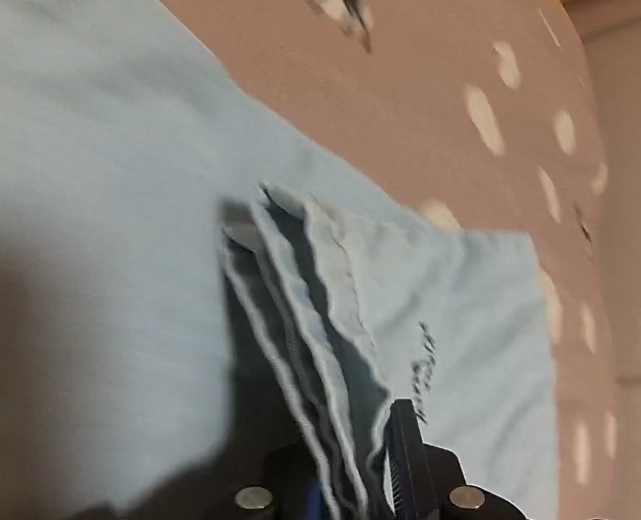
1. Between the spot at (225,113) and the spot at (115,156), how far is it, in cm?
4.4 centimetres.
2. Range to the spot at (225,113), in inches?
5.6 inches.
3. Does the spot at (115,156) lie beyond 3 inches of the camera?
Yes.
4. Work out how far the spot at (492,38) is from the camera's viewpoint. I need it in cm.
46.4 centimetres.
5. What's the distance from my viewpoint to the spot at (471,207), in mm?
300 millimetres.
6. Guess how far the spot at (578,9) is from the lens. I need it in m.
1.152 metres.
